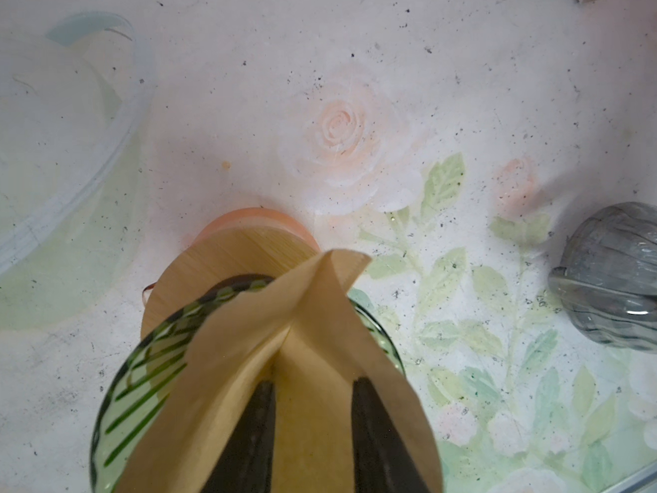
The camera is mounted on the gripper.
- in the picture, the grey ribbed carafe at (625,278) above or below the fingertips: above
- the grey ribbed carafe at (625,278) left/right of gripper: right
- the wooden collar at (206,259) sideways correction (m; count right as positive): -0.048
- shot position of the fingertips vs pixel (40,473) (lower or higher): higher
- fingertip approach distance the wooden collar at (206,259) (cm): 6.7
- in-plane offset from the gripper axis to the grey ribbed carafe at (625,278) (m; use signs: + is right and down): [0.201, 0.046]
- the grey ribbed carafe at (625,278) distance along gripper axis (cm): 11.0
